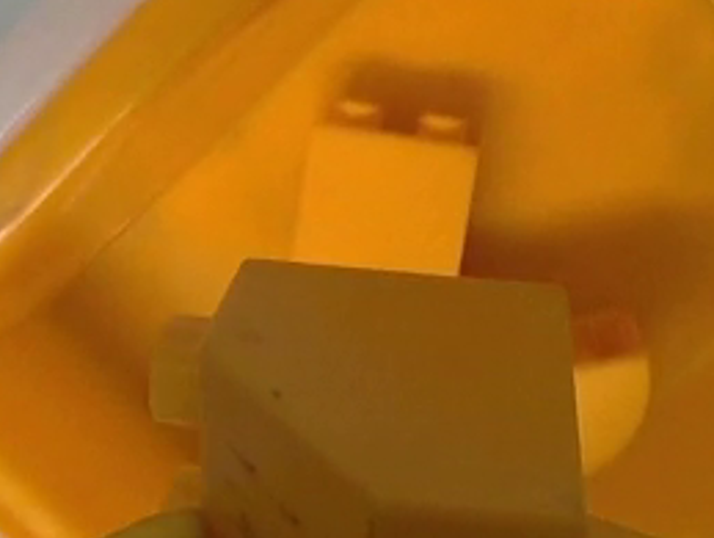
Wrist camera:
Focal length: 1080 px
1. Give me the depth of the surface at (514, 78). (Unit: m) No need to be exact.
0.21
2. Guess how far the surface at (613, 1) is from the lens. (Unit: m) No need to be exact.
0.20
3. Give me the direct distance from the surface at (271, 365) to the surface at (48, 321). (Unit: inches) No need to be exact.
6
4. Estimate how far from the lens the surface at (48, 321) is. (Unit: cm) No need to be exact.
22
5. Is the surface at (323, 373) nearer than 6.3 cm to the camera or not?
No.
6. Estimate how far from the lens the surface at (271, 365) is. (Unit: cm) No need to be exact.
8
